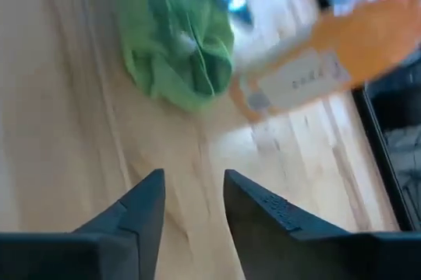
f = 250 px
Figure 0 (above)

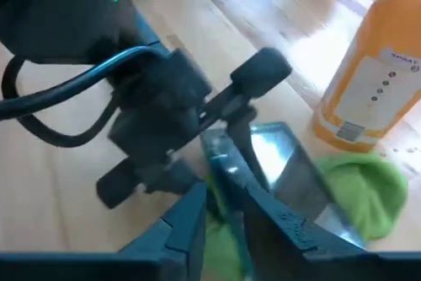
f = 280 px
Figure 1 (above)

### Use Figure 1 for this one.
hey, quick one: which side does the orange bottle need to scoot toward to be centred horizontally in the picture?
left

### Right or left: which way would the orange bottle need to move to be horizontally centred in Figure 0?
left

